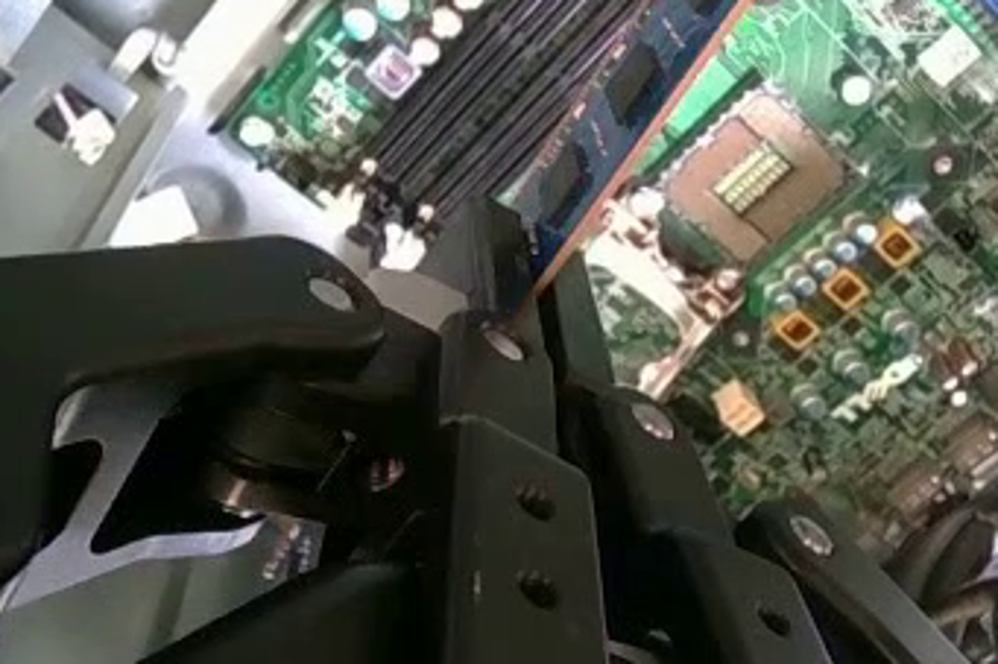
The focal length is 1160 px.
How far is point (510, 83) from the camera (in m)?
0.301
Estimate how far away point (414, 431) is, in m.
0.108
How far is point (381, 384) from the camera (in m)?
0.111
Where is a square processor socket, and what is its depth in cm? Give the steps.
Pixel: (759, 179)
Edge pixels: (703, 233), (806, 129)
Size in pixels = √((806 − 703)² + (233 − 129)²) = 146 px
True size ≈ 3.9 cm
Distance = focal length × true size ÷ size in pixels = 1160 × 3.9 ÷ 146 = 31.0 cm
